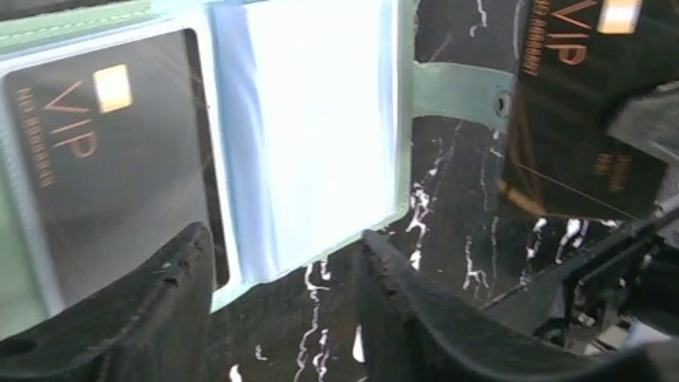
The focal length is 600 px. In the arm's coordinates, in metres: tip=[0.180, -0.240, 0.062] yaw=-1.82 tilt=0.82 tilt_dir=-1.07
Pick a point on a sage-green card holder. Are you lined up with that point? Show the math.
Sage-green card holder: pixel (281, 50)
Where the gripper would land, going straight down: (199, 187)
Offset right in the image ≈ 0.028 m
Offset up in the image ≈ 0.039 m
Image right, in the arm's axes = (cos(yaw), sin(yaw)) = (cos(-1.82), sin(-1.82)) = (-0.247, -0.969)
Image up, in the arm's axes = (-sin(yaw), cos(yaw)) = (0.969, -0.247)
Move = offset right × image right + offset up × image up = 0.028 × (-0.247, -0.969) + 0.039 × (0.969, -0.247) = (0.031, -0.037) m
Goal = tip + move = (0.180, -0.240) + (0.031, -0.037) = (0.211, -0.277) m
Length of the move = √(0.031² + (-0.037)²) = 0.048 m
Lined up (within 0.02 m)? 0.048 ≥ 0.02, so no
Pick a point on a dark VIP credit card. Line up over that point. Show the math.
Dark VIP credit card: pixel (621, 35)
Where the gripper would land, going straight down: (199, 187)
Offset right in the image ≈ 0.100 m
Offset up in the image ≈ 0.045 m
Image right, in the arm's axes = (cos(yaw), sin(yaw)) = (cos(-1.82), sin(-1.82)) = (-0.247, -0.969)
Image up, in the arm's axes = (-sin(yaw), cos(yaw)) = (0.969, -0.247)
Move = offset right × image right + offset up × image up = 0.100 × (-0.247, -0.969) + 0.045 × (0.969, -0.247) = (0.019, -0.108) m
Goal = tip + move = (0.180, -0.240) + (0.019, -0.108) = (0.199, -0.348) m
Length of the move = √(0.019² + (-0.108)²) = 0.110 m
Lined up before the move (within 0.02 m)? 0.110 ≥ 0.02, so no
